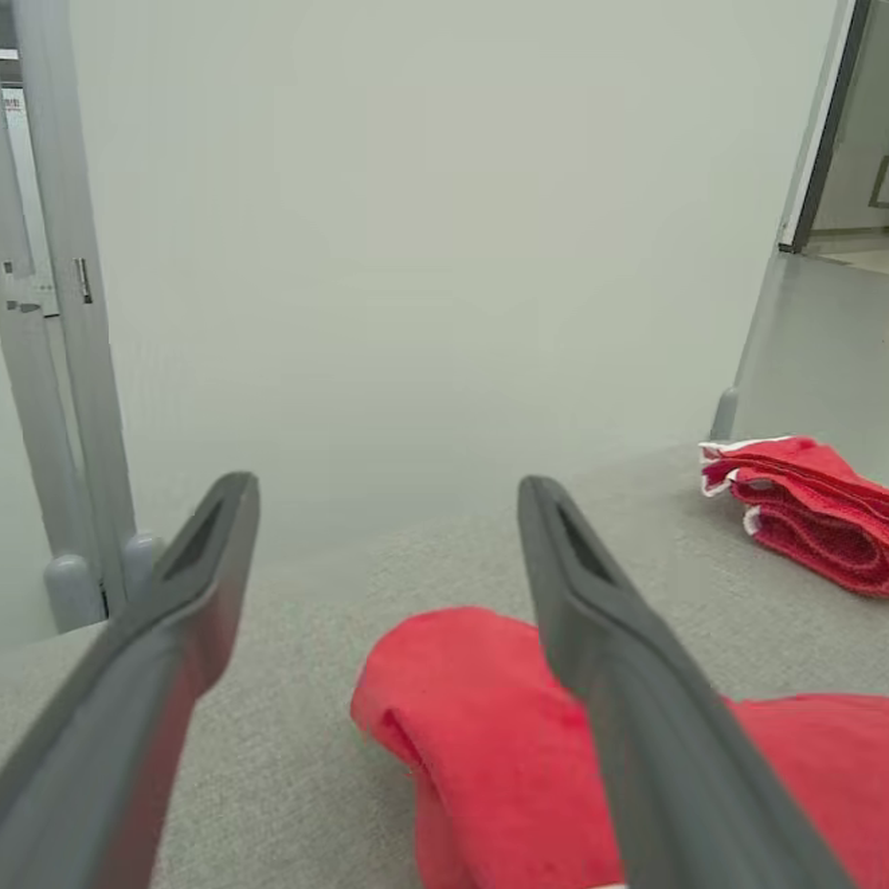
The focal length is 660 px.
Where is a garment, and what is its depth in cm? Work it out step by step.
Pixel: (877, 539)
Endpoints: (839, 583), (880, 486)
Span in pixels = √((880 - 839)² + (583 - 486)²) = 105 px
True span ≈ 6.1 cm
Depth = focal length × true span / span in pixels = 660 × 6.1 / 105 = 38.3 cm
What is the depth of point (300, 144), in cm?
56.2
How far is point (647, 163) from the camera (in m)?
0.777
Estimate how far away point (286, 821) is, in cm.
23.5
